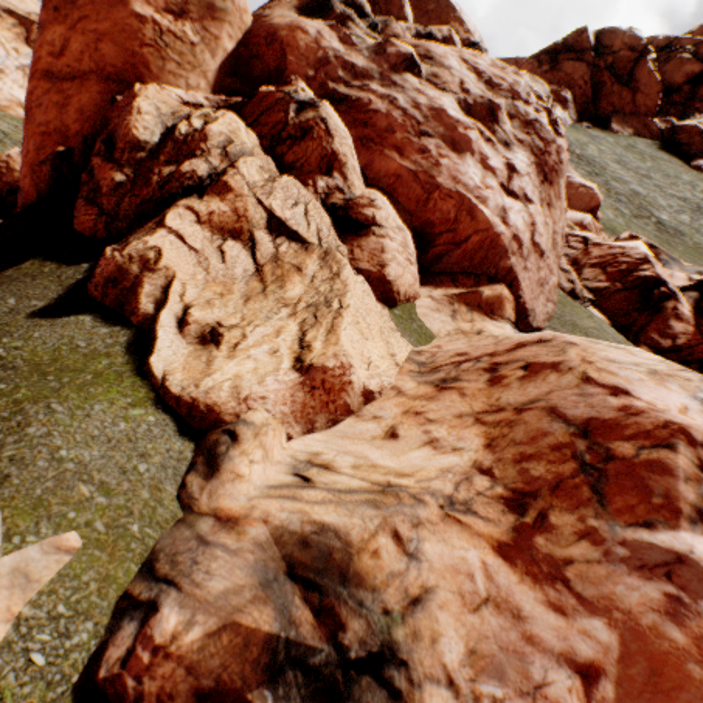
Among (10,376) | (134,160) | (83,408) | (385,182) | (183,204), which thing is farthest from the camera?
(385,182)

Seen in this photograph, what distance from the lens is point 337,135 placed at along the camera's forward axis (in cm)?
922

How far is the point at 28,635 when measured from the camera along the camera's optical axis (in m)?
3.07

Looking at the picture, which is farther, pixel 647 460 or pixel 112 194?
pixel 112 194

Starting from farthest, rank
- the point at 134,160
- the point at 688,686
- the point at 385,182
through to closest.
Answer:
1. the point at 385,182
2. the point at 134,160
3. the point at 688,686

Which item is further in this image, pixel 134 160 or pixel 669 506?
pixel 134 160

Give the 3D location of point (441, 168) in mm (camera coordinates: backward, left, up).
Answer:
(-10029, -1832, 3754)

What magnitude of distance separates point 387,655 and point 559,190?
11.5 meters

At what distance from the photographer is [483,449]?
525 cm

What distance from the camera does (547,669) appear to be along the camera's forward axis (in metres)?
3.58

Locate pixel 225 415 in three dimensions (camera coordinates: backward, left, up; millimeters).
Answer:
(-4880, 1235, -616)

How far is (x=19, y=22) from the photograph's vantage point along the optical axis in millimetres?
62563

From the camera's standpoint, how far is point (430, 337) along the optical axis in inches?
333

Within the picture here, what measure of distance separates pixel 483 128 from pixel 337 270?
6040 mm

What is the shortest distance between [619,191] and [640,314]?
30038 mm

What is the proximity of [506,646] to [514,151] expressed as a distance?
10.5 meters

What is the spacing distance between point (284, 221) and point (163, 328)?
10.4 ft

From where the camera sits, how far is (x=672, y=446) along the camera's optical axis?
450 centimetres

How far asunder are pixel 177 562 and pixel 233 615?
22.5 inches

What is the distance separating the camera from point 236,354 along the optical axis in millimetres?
5518

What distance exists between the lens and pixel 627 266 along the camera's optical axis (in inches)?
581

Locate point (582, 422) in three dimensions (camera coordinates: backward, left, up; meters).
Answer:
(-5.01, -2.30, -0.70)

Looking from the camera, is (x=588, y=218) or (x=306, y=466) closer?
(x=306, y=466)
